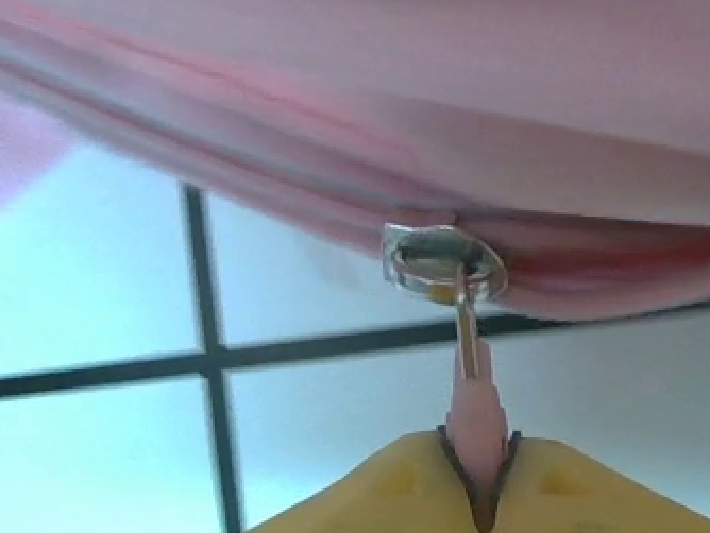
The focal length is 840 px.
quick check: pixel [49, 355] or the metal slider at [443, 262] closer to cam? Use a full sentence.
Of pixel [49, 355] and the metal slider at [443, 262], the lower depth value goes to the metal slider at [443, 262].
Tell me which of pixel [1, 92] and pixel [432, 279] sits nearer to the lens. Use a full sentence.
Measured from the camera, the closer of pixel [1, 92] and pixel [432, 279] is pixel [432, 279].
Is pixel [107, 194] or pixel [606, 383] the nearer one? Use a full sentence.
Of pixel [107, 194] and pixel [606, 383], the camera is closer to pixel [606, 383].
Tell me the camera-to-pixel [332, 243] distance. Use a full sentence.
The depth of pixel [332, 243] is 13.5 centimeters.
